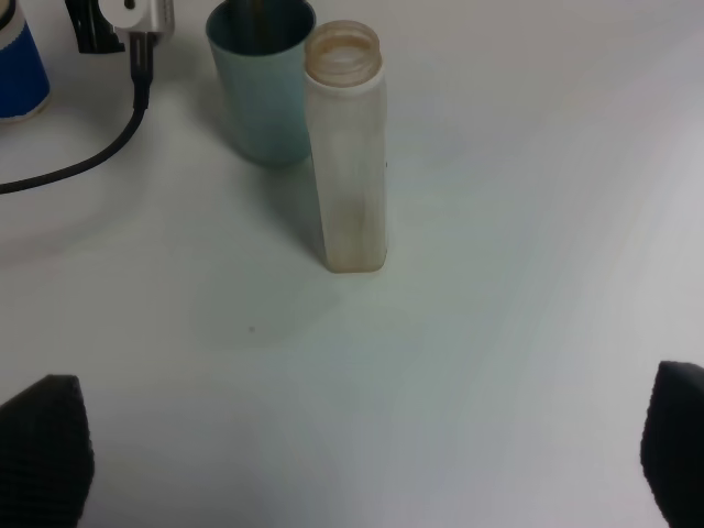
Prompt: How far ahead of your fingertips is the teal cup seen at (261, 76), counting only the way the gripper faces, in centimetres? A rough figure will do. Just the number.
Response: 32

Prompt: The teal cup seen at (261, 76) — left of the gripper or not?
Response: yes

